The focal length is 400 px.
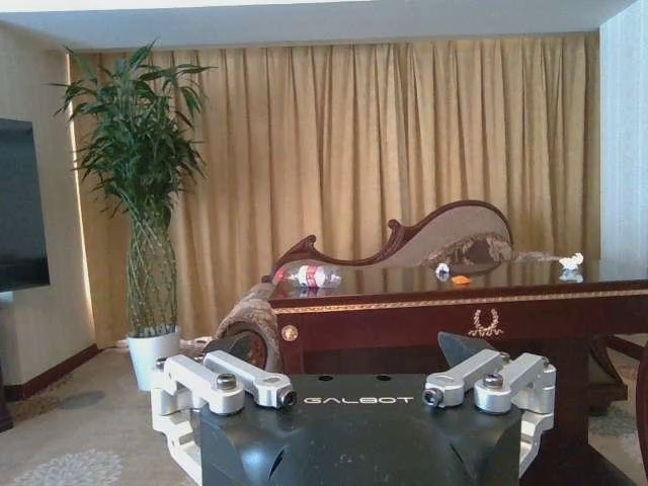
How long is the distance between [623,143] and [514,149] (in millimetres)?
753

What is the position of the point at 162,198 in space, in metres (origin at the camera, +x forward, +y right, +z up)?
(2.491, -1.026, 0.312)

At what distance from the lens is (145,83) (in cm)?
247.8

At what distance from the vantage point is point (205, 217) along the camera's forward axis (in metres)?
3.14

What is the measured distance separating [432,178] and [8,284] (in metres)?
2.89

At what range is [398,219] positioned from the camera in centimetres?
314.3

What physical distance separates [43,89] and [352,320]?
289.3 centimetres

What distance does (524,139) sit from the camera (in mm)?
3250

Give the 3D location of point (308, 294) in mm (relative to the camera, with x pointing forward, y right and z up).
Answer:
(1117, -50, -127)

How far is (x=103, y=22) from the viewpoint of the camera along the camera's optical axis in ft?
7.99

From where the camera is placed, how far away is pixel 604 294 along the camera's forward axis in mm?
1097

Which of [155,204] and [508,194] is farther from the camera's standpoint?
[508,194]

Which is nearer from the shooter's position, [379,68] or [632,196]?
[632,196]

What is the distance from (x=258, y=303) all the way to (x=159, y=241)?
97.5cm

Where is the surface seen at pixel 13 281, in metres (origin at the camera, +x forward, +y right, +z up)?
(2.150, -1.702, -0.181)

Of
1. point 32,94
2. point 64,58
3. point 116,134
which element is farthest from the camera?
point 64,58

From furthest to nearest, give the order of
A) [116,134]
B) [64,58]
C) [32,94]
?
[64,58] → [32,94] → [116,134]

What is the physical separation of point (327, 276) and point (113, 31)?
2451 mm

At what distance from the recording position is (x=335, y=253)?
10.629 feet

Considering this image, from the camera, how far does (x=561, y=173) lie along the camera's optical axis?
10.728 ft

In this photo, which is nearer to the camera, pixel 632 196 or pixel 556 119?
pixel 632 196

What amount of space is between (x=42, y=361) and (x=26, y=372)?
5.38 inches

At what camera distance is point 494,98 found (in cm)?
318.7
